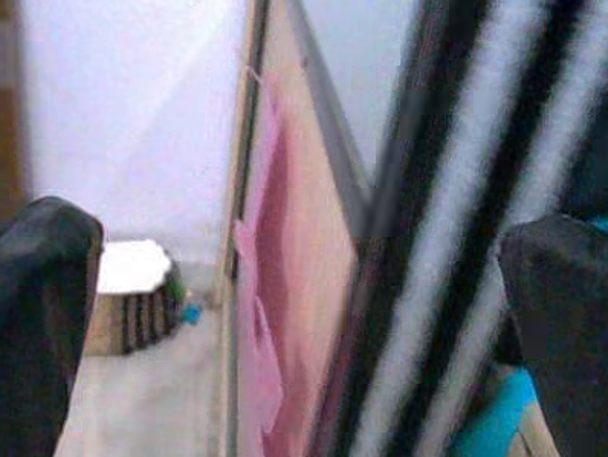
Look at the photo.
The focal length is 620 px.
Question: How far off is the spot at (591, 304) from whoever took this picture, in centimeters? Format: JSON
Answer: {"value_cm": 7.9}

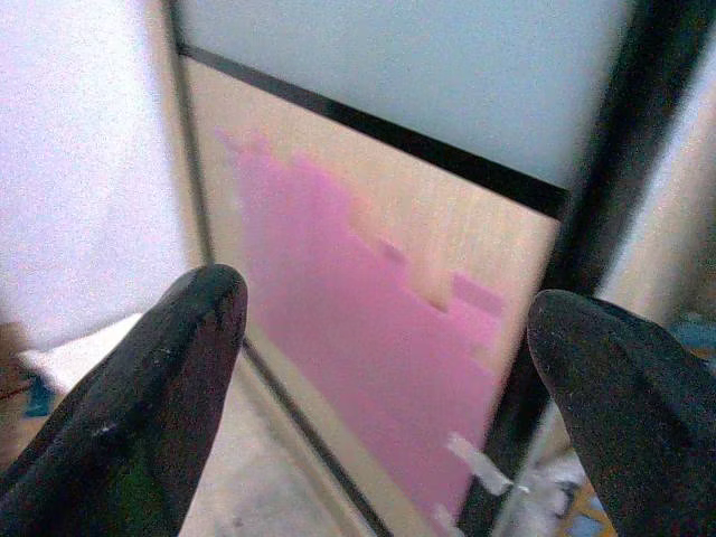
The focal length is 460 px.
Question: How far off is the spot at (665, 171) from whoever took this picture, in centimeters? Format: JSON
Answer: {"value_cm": 23.7}

